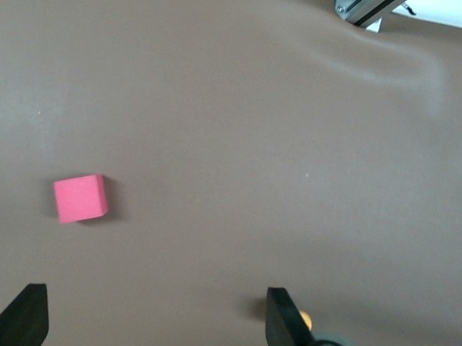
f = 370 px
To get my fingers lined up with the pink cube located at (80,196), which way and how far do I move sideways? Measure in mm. Around 130mm left.
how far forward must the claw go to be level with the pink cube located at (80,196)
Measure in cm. About 35.4cm, forward only.
